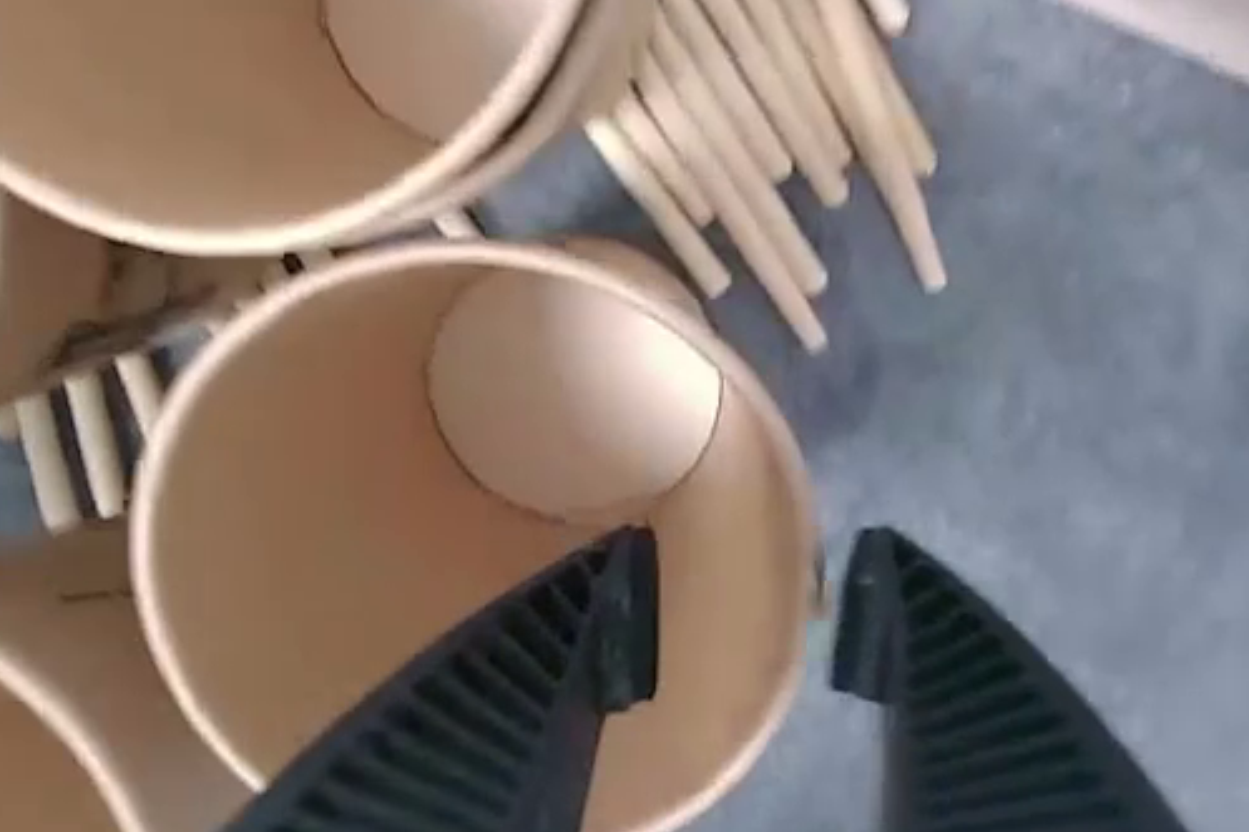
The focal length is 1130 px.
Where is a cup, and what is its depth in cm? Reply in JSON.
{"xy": [428, 418], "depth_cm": 21.3}
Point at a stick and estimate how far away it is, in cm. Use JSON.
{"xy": [639, 179], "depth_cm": 21.1}
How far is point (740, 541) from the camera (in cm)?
17.3
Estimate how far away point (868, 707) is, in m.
0.224
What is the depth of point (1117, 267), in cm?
21.3
